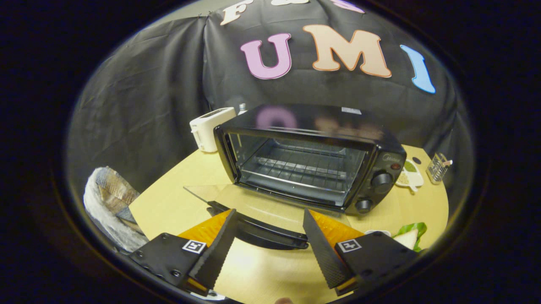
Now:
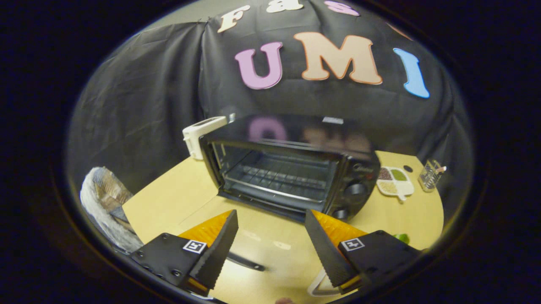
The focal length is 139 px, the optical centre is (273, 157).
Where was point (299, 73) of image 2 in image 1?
[309, 63]
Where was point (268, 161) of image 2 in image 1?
[284, 152]
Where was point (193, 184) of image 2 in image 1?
[204, 178]
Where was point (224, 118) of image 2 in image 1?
[232, 109]
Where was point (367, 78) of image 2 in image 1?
[377, 71]
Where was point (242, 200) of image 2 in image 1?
[261, 193]
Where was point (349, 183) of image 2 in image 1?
[376, 173]
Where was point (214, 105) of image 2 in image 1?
[220, 97]
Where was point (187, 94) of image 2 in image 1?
[192, 87]
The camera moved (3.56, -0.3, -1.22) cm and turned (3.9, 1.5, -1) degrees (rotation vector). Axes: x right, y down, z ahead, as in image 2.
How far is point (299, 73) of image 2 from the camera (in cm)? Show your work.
Same point in image 1: (309, 63)
Lens distortion: too large to triangulate
Depth by eye ~ 50.6 cm
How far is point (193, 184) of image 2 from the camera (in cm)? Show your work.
Same point in image 1: (204, 178)
Lens distortion: too large to triangulate
Depth by eye ~ 40.4 cm
